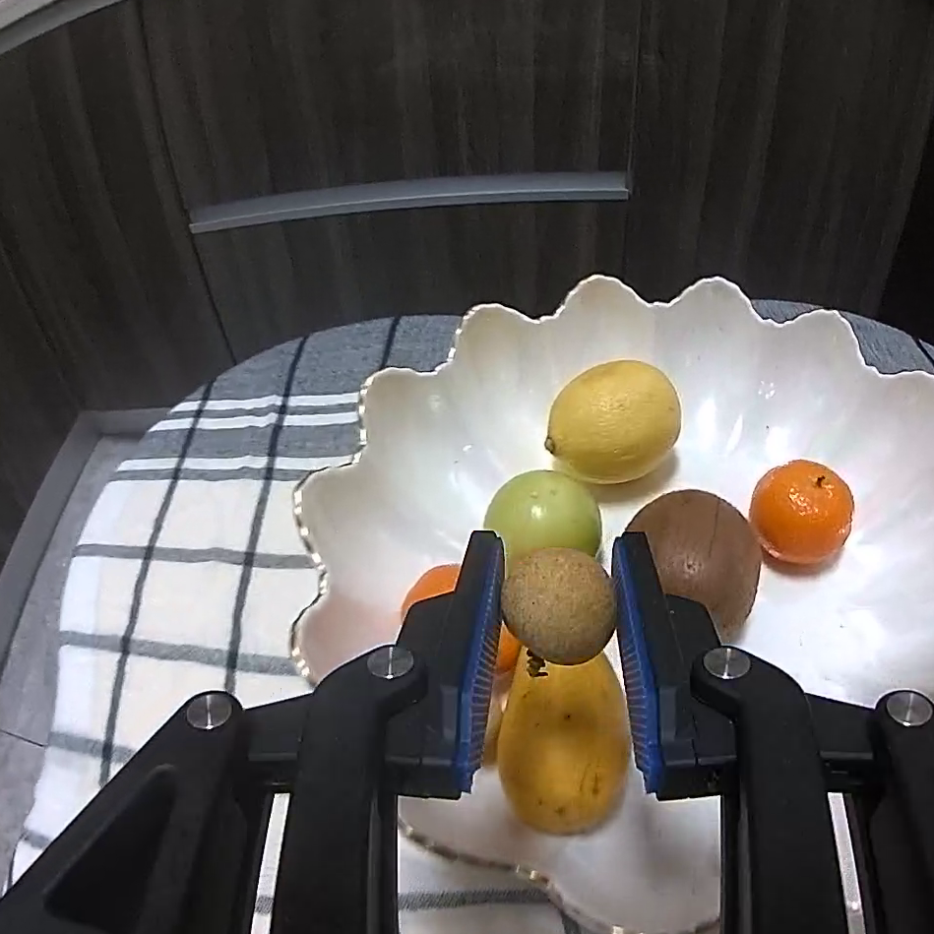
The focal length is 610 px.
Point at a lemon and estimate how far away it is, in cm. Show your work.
Position in the image: (614, 421)
Opposite edges: (547, 423), (681, 423)
Span in the image = 681 - 547 = 134 px
Physical span ≈ 5.9 cm
Distance = focal length · physical span / span in the image = 610 · 5.9 / 134 = 26.9 cm
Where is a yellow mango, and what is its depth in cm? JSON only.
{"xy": [564, 752], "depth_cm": 15.0}
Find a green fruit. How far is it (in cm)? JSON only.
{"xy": [542, 515], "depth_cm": 22.2}
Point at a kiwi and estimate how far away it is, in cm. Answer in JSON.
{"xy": [697, 560], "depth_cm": 20.2}
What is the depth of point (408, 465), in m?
0.250
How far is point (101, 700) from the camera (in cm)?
18.8
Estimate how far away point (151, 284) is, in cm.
73.5
